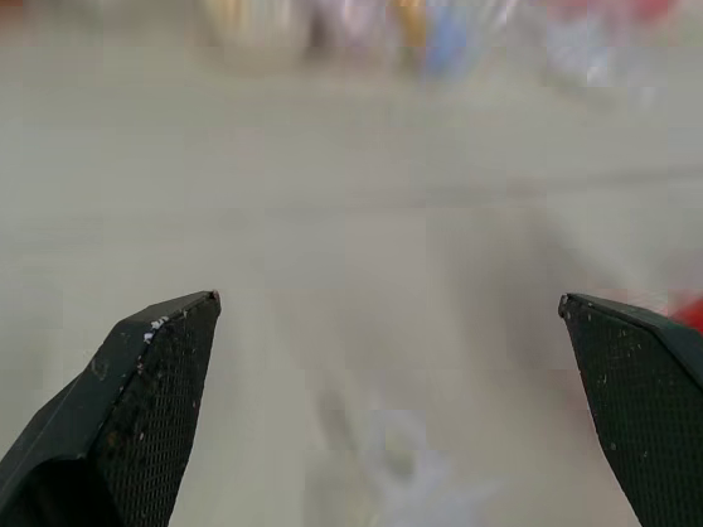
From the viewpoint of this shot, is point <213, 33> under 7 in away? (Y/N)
N
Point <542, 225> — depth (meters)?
0.266 m
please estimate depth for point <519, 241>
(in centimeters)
25.4 cm
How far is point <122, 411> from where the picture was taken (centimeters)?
6.1 cm
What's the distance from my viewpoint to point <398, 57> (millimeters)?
318 mm
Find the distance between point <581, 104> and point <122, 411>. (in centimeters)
36.2 cm
